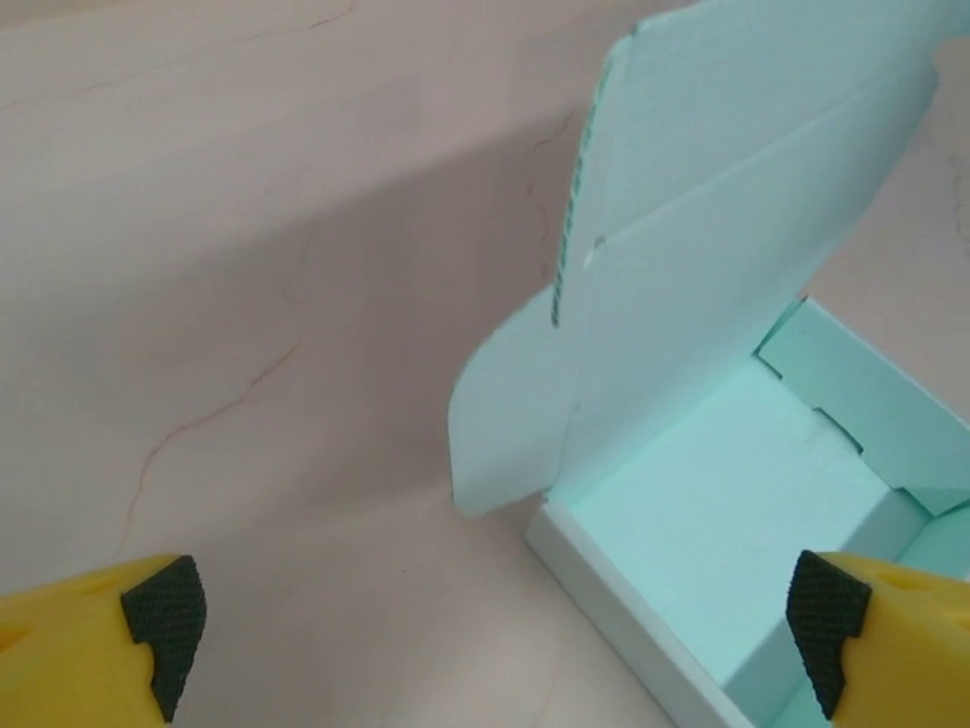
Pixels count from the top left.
Which way, left or right, should you tell someone standing in front of the camera and facing it to turn so the thin brown crack at (x=264, y=375) is straight ahead?
right
Is the horizontal gap from the thin brown crack at (x=264, y=375) to the right edge bigger than half the image width?
yes
The paper box at (x=705, y=431) would end up on which side, left or right, if the picture were turned through 360°?
right
Does the left side of the frame lie nearer to the paper box at (x=705, y=431) than the right side does?
no
